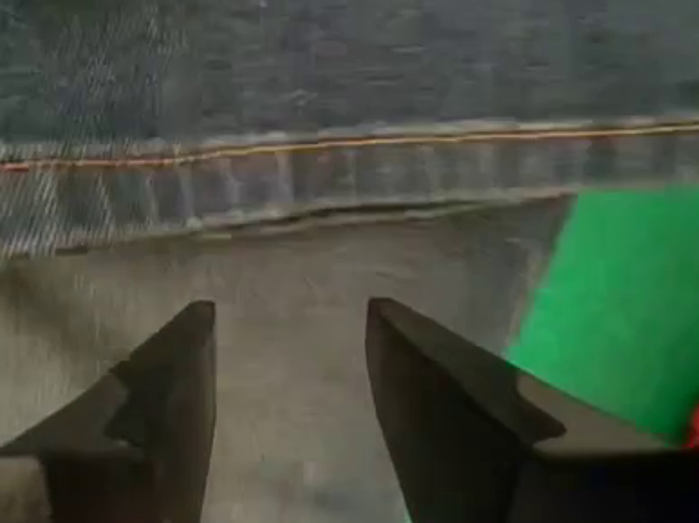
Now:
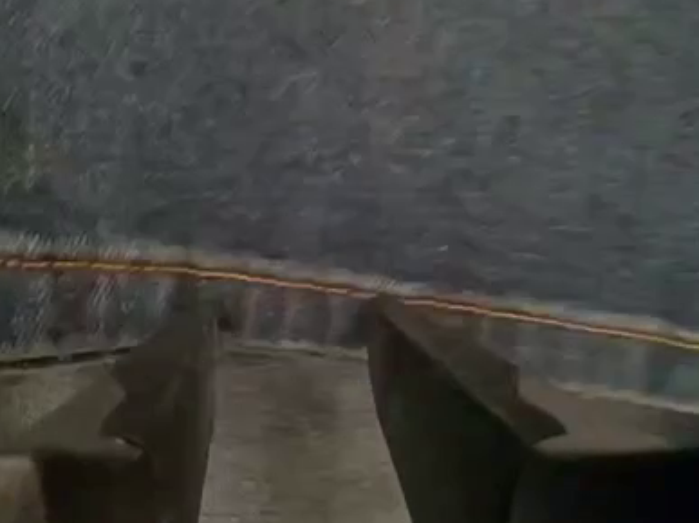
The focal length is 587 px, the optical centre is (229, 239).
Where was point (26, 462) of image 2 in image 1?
on the gripper
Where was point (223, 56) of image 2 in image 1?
out of view
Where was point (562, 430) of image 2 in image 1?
on the gripper
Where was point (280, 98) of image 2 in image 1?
out of view
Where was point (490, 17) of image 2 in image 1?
out of view
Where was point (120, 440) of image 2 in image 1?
on the gripper
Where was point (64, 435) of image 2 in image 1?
on the gripper
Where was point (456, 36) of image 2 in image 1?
out of view
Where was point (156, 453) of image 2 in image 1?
on the gripper
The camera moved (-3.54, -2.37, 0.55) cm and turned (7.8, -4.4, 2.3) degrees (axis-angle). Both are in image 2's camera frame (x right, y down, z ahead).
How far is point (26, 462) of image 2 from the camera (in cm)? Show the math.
Same point in image 1: it moves with the camera, so can't triangulate
Depth ≈ 3.5 cm
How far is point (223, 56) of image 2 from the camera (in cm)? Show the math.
Same point in image 1: out of view, so can't triangulate
Depth ≈ 11.1 cm
